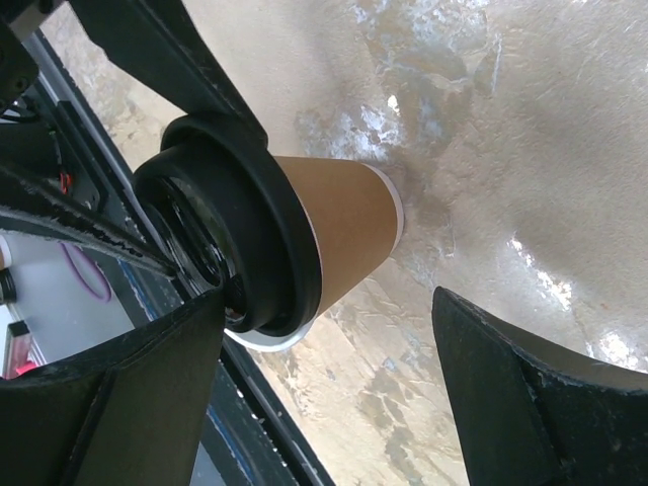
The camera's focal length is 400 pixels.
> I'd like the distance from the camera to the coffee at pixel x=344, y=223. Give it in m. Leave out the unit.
0.155
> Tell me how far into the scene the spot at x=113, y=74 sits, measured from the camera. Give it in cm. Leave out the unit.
36.6
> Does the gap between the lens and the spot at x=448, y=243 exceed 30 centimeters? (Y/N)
N
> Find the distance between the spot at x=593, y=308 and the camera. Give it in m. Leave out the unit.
0.174
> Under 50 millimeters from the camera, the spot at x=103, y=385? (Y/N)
N
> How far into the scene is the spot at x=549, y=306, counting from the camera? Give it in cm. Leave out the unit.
18.5
